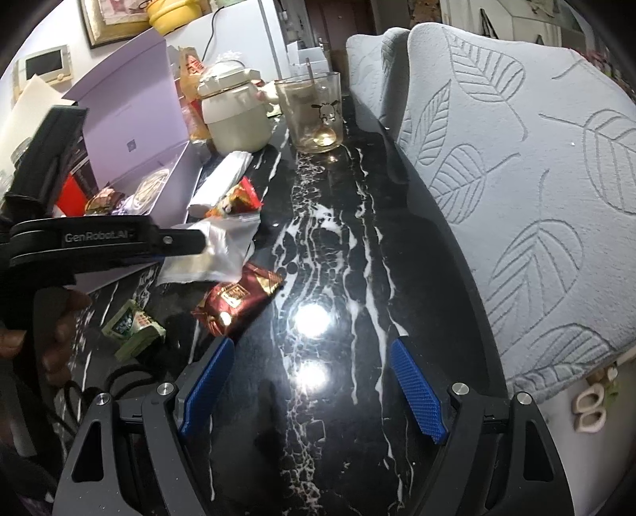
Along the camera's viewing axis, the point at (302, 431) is 12 cm out.
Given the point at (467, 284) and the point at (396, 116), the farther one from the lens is the point at (396, 116).
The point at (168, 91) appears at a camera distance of 27 cm.
